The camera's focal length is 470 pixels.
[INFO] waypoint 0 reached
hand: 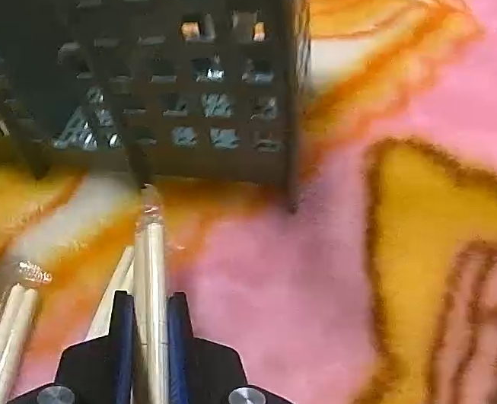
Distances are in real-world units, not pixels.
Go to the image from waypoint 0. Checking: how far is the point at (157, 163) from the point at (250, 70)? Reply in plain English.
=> My estimate is 5.9 cm.
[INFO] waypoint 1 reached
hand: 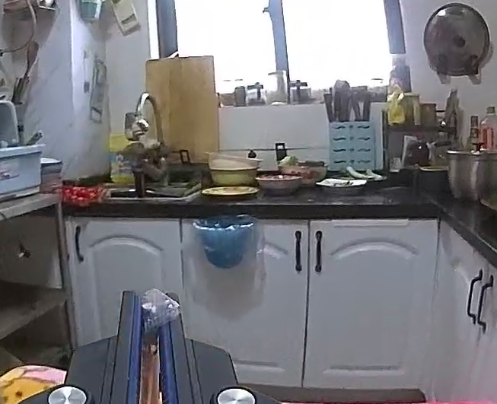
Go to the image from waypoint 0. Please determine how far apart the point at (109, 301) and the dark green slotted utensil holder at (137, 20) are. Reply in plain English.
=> My estimate is 8.4 cm.
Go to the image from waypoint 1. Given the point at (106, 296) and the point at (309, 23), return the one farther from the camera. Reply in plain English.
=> The point at (309, 23) is the more distant one.
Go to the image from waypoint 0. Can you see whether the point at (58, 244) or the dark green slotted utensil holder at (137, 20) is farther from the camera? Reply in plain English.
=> That's the point at (58, 244).
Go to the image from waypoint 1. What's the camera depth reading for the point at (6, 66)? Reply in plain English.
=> I'd estimate 168.0 cm.
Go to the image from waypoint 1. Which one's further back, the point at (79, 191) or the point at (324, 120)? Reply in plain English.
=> Looks like the point at (324, 120).
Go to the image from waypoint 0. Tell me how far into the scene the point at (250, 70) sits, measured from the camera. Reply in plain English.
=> It's 12.6 cm away.
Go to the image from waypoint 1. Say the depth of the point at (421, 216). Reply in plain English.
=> 134.4 cm or so.
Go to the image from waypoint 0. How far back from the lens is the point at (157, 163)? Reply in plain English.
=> It's about 16.8 cm away.
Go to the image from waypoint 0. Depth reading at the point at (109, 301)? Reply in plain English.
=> The camera is 13.8 cm from the point at (109, 301).
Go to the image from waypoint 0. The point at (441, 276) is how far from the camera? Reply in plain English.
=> Maybe 14.2 cm.
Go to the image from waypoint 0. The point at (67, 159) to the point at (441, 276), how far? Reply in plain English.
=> Somewhere around 14.7 cm.
